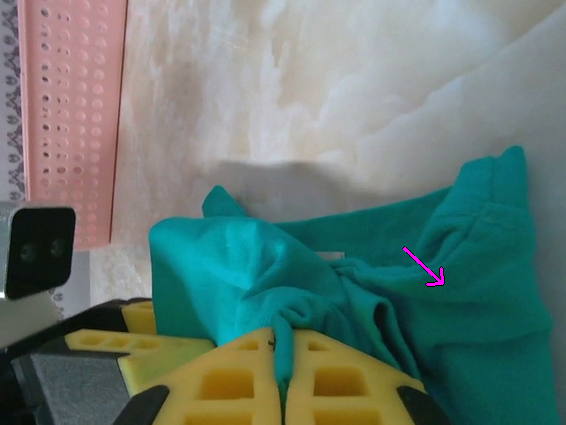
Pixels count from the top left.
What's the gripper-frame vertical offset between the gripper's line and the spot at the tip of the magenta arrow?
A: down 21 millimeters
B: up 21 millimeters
B
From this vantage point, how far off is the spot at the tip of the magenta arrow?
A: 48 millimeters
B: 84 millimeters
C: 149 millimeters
B
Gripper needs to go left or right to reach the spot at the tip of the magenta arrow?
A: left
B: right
B
